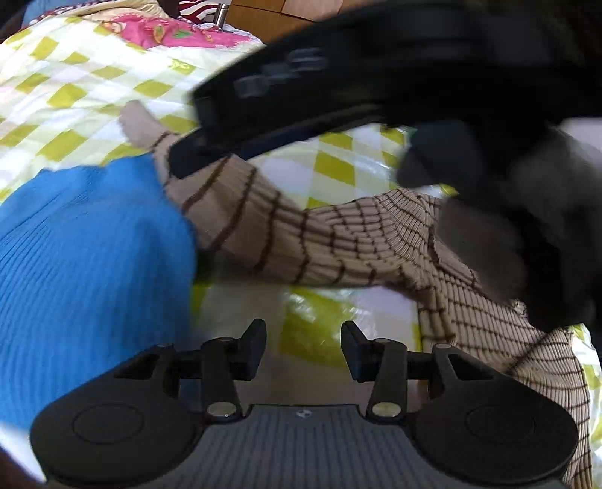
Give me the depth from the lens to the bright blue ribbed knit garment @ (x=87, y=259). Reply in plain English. Maybe 0.113m.
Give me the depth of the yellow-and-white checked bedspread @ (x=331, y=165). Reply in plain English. Maybe 0.337m.
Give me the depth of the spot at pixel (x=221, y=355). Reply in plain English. Maybe 0.088m.
